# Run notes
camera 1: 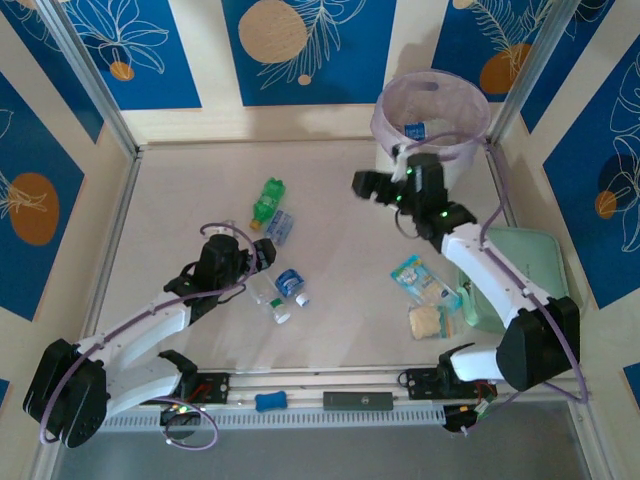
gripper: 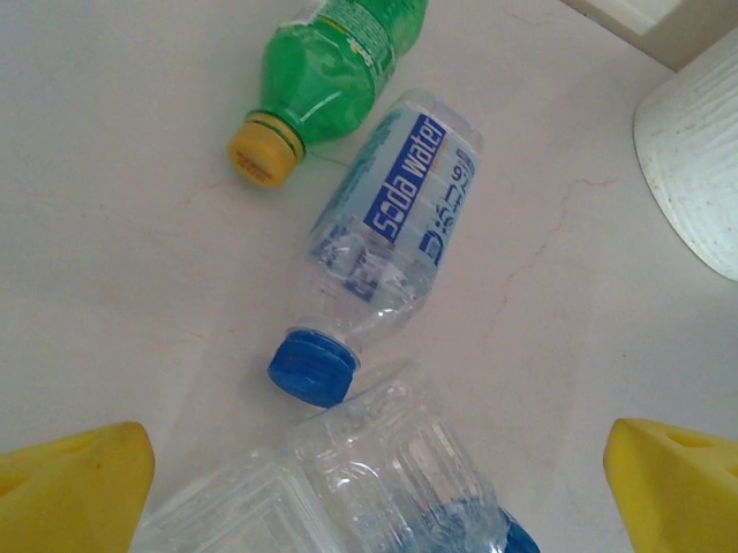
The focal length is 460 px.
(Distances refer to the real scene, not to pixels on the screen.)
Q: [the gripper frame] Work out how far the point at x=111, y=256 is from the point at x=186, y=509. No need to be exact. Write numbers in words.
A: ten centimetres
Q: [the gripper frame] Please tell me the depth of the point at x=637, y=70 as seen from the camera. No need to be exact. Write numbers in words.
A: fifty centimetres
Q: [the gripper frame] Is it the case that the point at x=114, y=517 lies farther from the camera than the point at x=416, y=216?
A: no
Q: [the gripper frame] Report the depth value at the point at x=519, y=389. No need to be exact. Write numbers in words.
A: twenty-six centimetres
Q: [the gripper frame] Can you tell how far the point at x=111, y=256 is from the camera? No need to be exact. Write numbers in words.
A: eighteen centimetres
